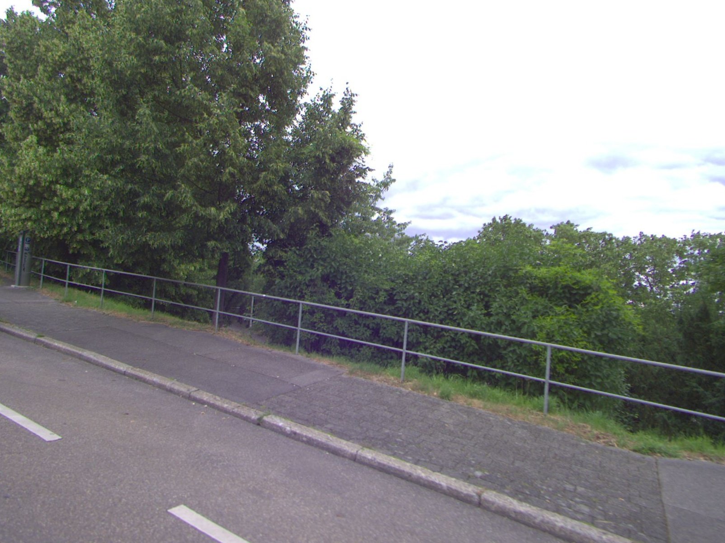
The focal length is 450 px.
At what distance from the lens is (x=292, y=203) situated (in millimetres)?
9924

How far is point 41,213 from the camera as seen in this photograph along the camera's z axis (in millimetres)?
12600

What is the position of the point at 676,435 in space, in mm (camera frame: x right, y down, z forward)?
(8903, 4474, 12847)

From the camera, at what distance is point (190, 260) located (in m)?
8.78

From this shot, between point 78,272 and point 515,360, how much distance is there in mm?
12986

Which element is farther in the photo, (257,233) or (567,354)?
(257,233)

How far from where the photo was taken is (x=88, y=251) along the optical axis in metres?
13.6

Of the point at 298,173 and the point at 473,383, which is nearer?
the point at 473,383

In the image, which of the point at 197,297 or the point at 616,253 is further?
the point at 616,253

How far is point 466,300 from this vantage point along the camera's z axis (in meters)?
8.77

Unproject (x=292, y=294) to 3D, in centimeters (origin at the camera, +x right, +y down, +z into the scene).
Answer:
(-141, 45, 888)

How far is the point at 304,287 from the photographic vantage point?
28.9 ft

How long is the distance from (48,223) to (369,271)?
32.9 feet

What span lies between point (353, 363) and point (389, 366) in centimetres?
77

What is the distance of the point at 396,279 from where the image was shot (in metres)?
9.25

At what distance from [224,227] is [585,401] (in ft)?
23.3

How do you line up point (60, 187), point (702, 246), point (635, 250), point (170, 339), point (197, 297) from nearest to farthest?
point (170, 339)
point (60, 187)
point (197, 297)
point (702, 246)
point (635, 250)

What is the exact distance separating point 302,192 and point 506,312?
4993mm

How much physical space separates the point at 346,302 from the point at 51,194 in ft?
33.5

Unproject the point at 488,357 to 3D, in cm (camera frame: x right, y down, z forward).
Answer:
(237, 155, 845)

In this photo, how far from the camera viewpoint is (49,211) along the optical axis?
12.7 m

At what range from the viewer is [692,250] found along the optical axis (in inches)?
1770

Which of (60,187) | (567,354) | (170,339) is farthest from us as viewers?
(60,187)
